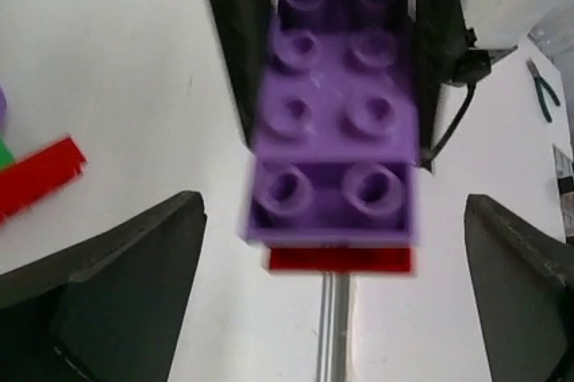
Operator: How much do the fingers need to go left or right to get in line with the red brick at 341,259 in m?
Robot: 0.004 metres right
